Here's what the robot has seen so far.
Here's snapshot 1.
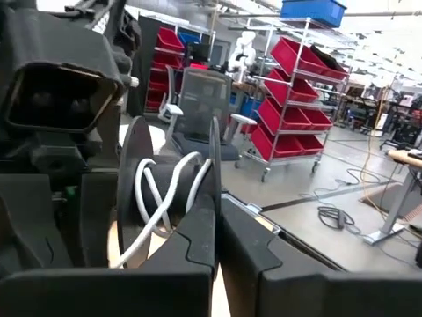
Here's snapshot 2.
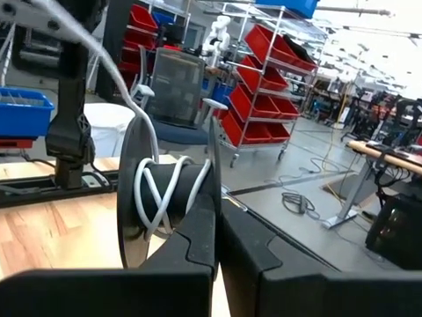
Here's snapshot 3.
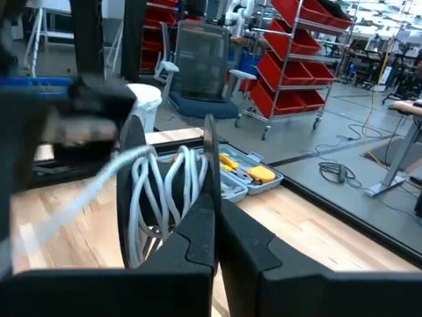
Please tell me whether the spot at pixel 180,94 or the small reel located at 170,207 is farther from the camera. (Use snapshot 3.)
spot at pixel 180,94
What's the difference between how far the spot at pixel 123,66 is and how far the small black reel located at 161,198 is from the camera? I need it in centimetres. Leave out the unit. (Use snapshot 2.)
430
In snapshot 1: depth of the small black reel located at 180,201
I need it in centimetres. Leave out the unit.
12
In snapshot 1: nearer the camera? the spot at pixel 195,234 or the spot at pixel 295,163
spot at pixel 195,234
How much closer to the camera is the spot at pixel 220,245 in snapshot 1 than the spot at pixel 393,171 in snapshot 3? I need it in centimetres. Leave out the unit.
255
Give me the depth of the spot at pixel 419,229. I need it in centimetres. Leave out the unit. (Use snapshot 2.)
220
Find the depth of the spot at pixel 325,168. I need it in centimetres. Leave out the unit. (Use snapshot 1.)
433
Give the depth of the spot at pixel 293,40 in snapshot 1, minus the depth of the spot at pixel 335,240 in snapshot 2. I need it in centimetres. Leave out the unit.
77
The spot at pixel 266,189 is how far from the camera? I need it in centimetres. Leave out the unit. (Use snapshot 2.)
305
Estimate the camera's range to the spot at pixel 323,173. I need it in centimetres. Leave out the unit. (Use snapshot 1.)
408
